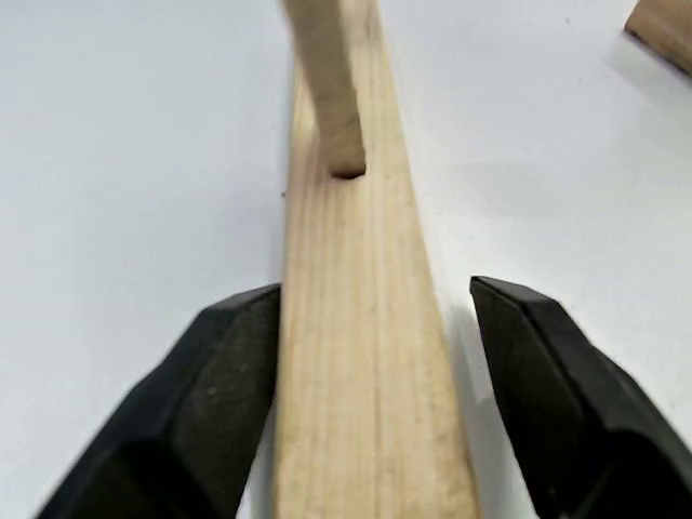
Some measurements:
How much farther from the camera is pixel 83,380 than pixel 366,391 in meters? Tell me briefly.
It's 0.028 meters deeper.

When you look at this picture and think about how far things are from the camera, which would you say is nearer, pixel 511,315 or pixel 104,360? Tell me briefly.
Pixel 511,315 is the nearer one.

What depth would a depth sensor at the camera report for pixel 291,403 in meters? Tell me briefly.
It's roughly 0.073 meters from the lens.

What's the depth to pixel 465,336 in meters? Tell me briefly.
Somewhere near 0.104 meters.

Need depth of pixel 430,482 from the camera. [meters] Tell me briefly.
Roughly 0.064 meters from the viewpoint.

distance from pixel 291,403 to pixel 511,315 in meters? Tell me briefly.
About 0.053 meters.

